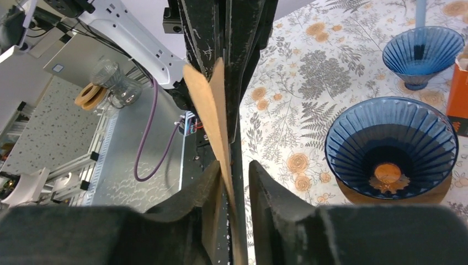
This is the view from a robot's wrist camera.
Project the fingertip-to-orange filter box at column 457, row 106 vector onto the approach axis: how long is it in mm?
139 mm more.

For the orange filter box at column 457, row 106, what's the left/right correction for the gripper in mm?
Probably 281 mm right.

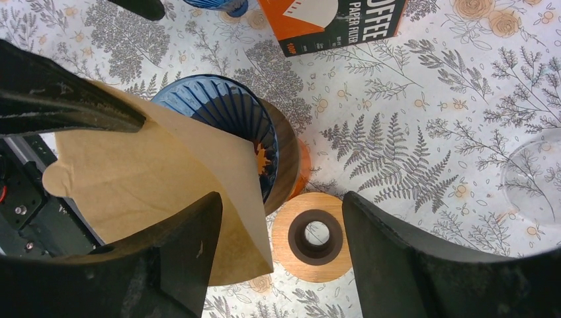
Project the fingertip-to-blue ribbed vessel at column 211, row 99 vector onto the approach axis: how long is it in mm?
70 mm more.

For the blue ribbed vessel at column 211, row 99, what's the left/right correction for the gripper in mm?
Probably 46 mm left.

